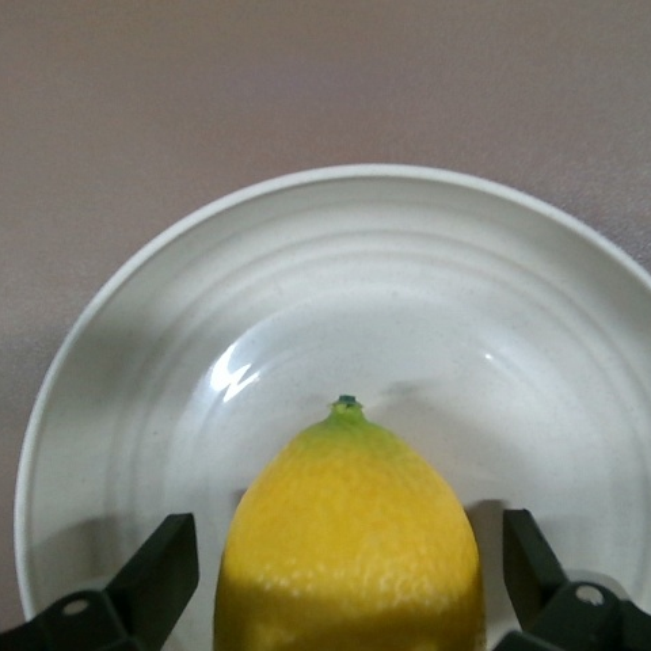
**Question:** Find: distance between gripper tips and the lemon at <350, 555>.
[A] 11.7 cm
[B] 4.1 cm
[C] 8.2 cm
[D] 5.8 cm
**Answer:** D

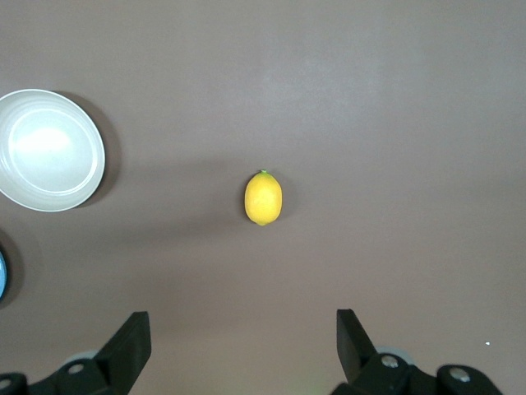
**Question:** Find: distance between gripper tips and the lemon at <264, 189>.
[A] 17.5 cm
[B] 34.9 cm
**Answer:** B

